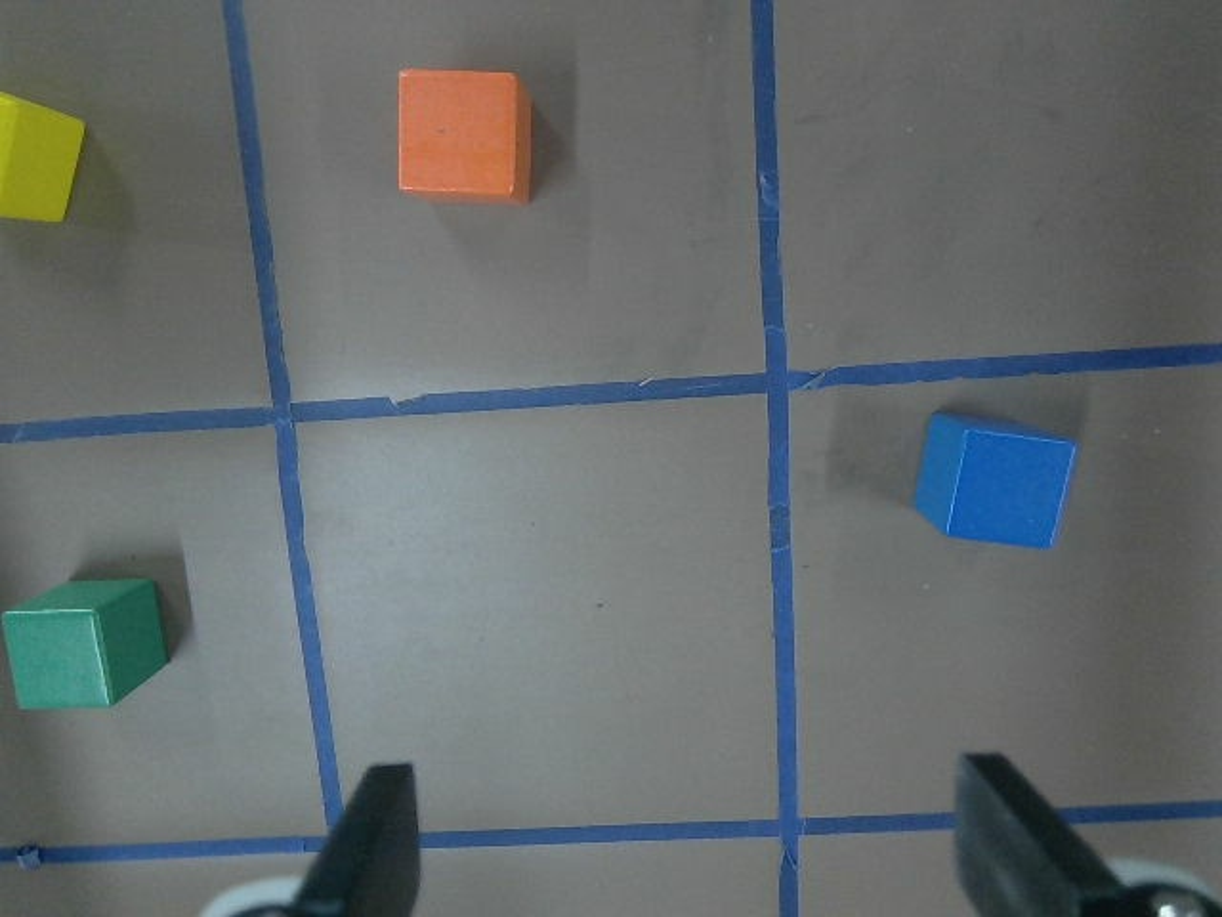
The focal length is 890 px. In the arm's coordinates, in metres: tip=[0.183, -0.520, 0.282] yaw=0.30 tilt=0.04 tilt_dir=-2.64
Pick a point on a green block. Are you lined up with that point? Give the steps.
Green block: pixel (86, 640)
Going straight down, the gripper lands at: (664, 505)
Error right in the picture ≈ -0.272 m
Error up in the picture ≈ -0.052 m
Picture right, in the arm's axes = (cos(yaw), sin(yaw)) = (cos(0.30), sin(0.30)) = (0.955, 0.296)
Picture up, in the arm's axes = (-sin(yaw), cos(yaw)) = (-0.296, 0.955)
Move = error right * picture right + error up * picture up = -0.272 * (0.955, 0.296) + (-0.052) * (-0.296, 0.955) = (-0.244, -0.130) m
Goal = tip + move = (0.183, -0.520) + (-0.244, -0.130) = (-0.061, -0.650) m
Length of the move = sqrt((-0.244)^2 + (-0.130)^2) = 0.276 m
Lined up (within 0.02 m)? 0.276 >= 0.02, so no
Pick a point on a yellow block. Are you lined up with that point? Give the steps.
Yellow block: pixel (41, 138)
Going straight down, the gripper lands at: (664, 505)
Error right in the picture ≈ -0.276 m
Error up in the picture ≈ 0.178 m
Picture right, in the arm's axes = (cos(yaw), sin(yaw)) = (cos(0.30), sin(0.30)) = (0.955, 0.296)
Picture up, in the arm's axes = (-sin(yaw), cos(yaw)) = (-0.296, 0.955)
Move = error right * picture right + error up * picture up = -0.276 * (0.955, 0.296) + 0.178 * (-0.296, 0.955) = (-0.316, 0.088) m
Goal = tip + move = (0.183, -0.520) + (-0.316, 0.088) = (-0.133, -0.432) m
Length of the move = sqrt((-0.316)^2 + 0.088^2) = 0.328 m
Lined up (within 0.02 m)? 0.328 >= 0.02, so no
